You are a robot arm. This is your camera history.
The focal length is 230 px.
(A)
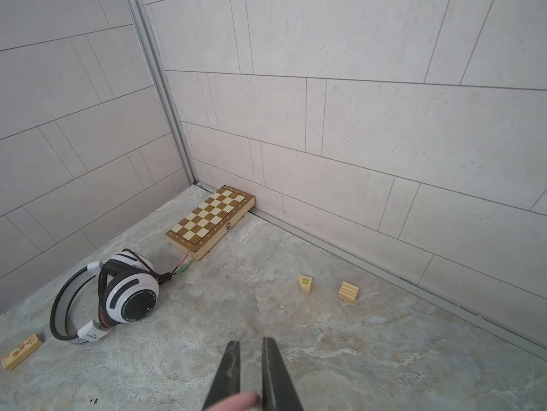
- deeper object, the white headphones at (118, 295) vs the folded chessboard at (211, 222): the folded chessboard
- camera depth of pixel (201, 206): 0.66 m
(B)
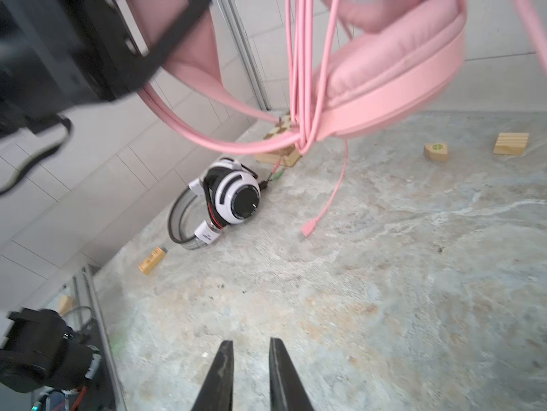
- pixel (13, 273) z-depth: 0.48 m
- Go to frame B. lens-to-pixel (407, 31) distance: 0.13 m
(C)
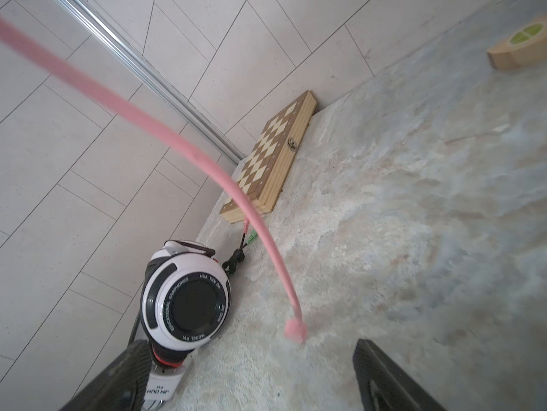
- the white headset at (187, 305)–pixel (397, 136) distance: 0.26 m
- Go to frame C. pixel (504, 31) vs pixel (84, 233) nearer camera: pixel (504, 31)
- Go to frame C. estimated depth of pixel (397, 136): 0.24 m
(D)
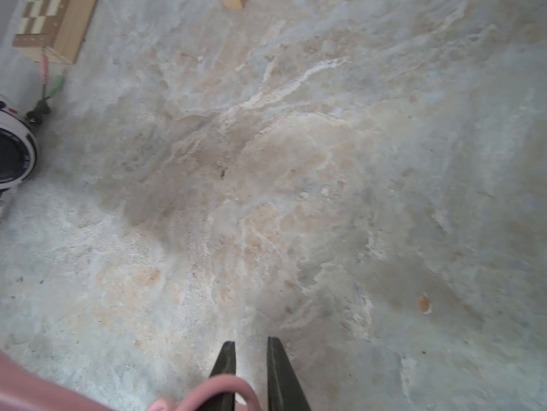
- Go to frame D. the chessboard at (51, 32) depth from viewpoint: 0.30 m
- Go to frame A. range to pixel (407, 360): 0.38 m
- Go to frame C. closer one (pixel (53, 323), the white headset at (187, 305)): the white headset at (187, 305)
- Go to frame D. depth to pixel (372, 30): 0.20 m
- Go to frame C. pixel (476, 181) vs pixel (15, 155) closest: pixel (476, 181)
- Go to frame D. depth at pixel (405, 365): 0.15 m
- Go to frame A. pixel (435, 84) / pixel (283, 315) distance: 0.41 m
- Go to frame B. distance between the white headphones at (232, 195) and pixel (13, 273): 0.57 m
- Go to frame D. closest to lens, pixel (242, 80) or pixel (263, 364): pixel (263, 364)
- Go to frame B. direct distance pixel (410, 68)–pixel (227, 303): 0.35 m
